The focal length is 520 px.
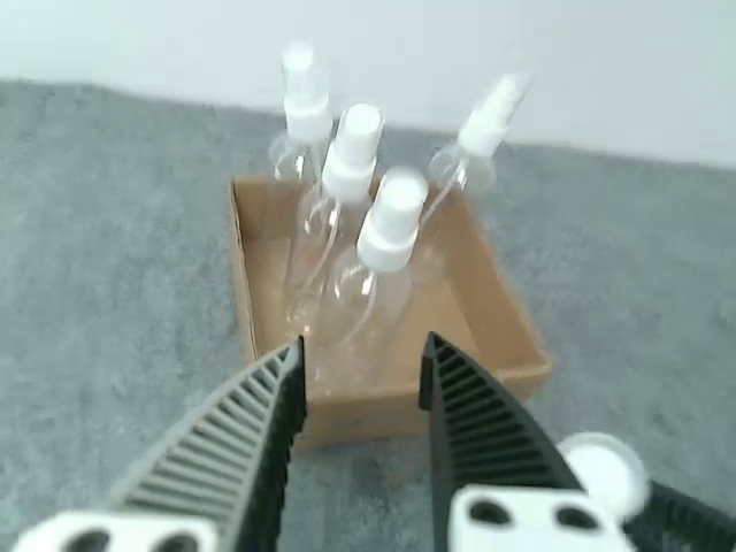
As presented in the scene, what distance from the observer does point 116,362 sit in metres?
0.315

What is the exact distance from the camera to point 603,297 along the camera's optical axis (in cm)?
43.6

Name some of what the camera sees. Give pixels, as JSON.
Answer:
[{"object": "box", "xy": [247, 259]}]

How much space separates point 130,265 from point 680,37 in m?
0.528

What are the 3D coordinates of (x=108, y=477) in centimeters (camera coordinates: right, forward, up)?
(-13.5, 27.1, -10.4)

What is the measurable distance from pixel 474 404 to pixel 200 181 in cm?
38.7

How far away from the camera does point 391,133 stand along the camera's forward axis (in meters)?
0.531

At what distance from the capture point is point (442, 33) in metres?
0.470

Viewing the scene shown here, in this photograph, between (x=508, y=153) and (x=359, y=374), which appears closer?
(x=359, y=374)

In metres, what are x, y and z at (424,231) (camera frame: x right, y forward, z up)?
(0.047, 0.421, 0.039)

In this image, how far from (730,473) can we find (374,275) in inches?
11.56

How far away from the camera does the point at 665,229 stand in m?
0.522

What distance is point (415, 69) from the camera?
0.494 m

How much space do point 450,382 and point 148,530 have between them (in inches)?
2.64

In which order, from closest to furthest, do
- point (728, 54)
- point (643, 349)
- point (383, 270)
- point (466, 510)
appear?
1. point (466, 510)
2. point (383, 270)
3. point (643, 349)
4. point (728, 54)

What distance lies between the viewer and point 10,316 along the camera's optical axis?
1.057 feet

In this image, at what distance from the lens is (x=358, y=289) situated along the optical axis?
10.17 inches

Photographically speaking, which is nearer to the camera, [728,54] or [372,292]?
[372,292]
